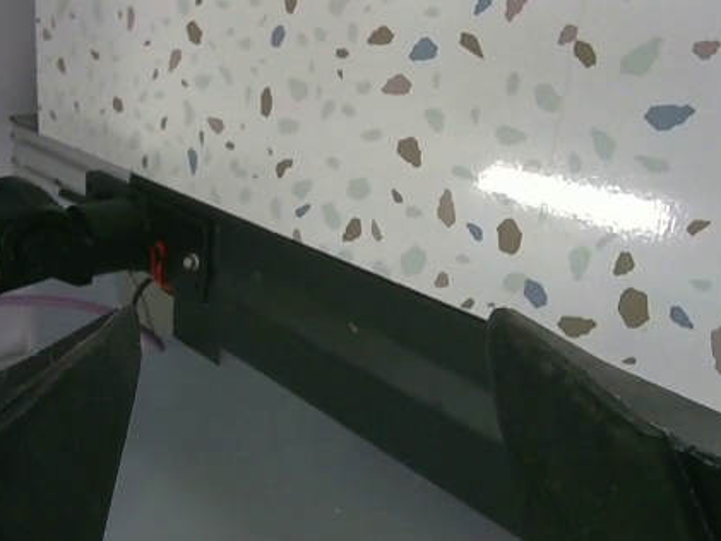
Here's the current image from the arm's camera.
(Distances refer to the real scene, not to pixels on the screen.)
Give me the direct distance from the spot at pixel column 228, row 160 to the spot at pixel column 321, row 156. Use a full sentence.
The real-world distance between the spot at pixel column 228, row 160 and the spot at pixel column 321, row 156 is approximately 9.9 centimeters.
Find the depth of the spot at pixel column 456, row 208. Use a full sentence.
The distance from the camera to the spot at pixel column 456, row 208 is 37.6 centimeters.
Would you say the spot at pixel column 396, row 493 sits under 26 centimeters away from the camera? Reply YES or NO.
NO.
